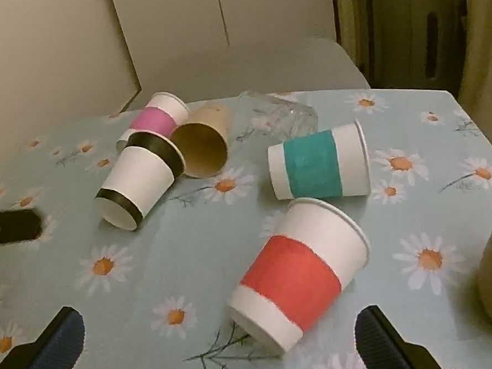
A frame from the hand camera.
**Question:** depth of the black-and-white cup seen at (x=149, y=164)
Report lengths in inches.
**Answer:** Close to 13.4 in.

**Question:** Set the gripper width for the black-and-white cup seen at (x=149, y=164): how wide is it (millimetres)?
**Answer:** Looks like 59 mm.

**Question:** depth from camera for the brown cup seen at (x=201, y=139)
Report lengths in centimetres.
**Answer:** About 37.3 cm from the camera.

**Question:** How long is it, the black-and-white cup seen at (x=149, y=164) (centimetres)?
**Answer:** It's about 10.6 cm long.

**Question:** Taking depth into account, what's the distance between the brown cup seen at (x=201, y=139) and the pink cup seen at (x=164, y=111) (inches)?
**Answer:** Approximately 3.2 in.

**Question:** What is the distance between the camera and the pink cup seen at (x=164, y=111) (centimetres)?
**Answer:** Roughly 41.6 cm from the viewpoint.

